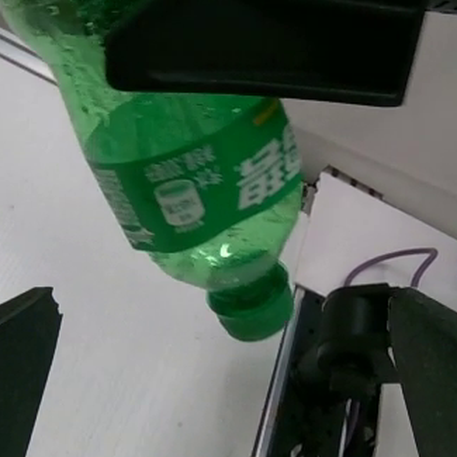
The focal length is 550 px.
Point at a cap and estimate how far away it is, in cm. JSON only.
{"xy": [253, 310], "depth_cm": 21.0}
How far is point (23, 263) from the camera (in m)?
0.521
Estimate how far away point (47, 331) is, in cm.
14.2
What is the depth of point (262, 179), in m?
0.165
